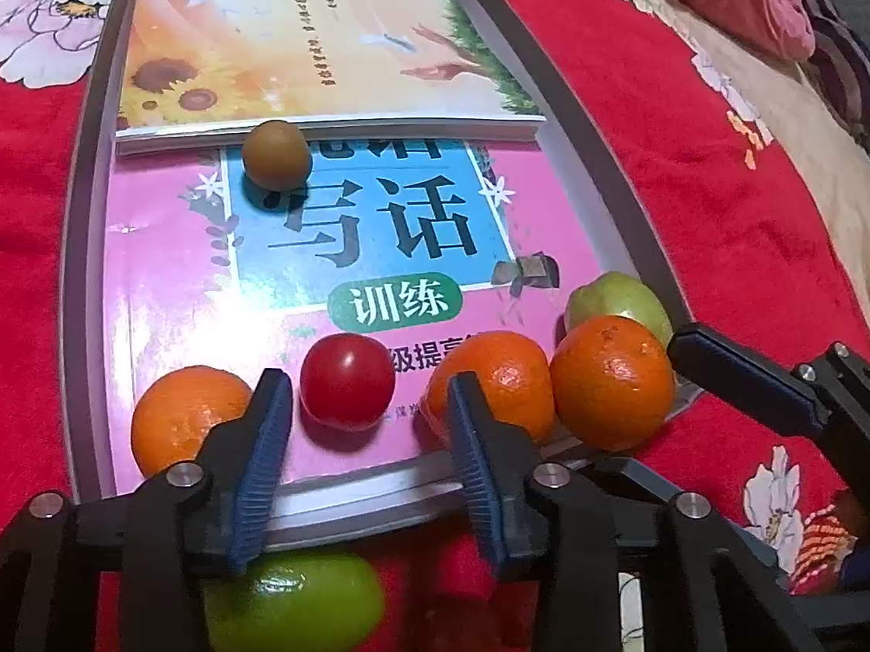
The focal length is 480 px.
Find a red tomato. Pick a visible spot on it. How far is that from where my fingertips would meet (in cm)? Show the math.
Where the fingertips would meet: pixel (373, 384), depth: about 13.1 cm
Red tomato: pixel (346, 385), depth: about 13.0 cm
Ahead = object depth - fingertip depth = 13.0 - 13.1 = -0.1 cm
Right of the fingertips: about -0.7 cm
Down from the fingertips: about 0.0 cm
Total distance = sqrt(ahead^2 + right^2 + down^2) = sqrt((-0.1)^2 + (-0.7)^2 + 0.0^2) = 0.7 cm
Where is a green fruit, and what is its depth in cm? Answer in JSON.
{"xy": [615, 293], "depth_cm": 15.9}
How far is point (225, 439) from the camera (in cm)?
9.0
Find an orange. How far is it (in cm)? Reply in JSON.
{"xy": [610, 367], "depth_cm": 12.2}
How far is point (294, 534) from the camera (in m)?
0.103
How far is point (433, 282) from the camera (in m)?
0.180
